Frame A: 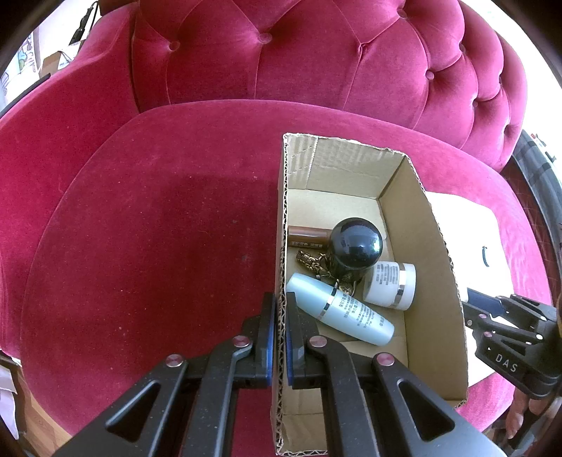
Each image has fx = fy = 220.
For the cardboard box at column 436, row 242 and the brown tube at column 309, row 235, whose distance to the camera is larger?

brown tube

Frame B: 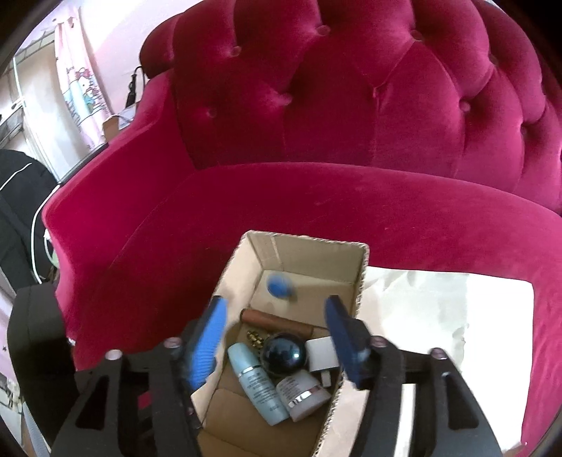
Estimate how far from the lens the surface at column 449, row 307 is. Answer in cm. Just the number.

16.9

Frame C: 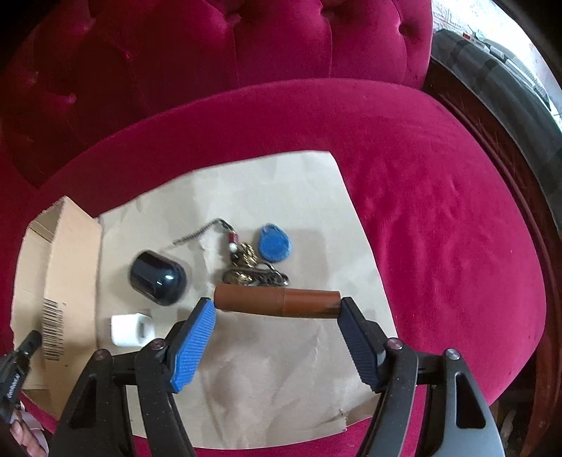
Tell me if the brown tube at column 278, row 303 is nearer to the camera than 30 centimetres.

yes

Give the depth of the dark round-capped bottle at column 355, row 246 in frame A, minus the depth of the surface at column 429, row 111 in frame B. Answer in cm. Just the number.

-12.2

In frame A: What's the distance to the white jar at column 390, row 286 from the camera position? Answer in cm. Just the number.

13.6

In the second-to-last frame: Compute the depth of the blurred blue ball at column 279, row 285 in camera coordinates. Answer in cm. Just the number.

23.0

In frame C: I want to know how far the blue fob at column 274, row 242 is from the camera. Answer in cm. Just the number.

17.4

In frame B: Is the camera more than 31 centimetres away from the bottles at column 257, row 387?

no

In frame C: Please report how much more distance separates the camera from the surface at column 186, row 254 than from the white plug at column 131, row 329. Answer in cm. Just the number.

4.5

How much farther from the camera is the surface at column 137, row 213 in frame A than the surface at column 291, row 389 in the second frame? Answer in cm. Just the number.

4.2

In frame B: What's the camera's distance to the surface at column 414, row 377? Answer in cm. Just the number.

6.2

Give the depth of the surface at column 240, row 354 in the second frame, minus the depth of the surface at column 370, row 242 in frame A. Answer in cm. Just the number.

5.0

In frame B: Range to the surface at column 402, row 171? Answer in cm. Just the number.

35.0

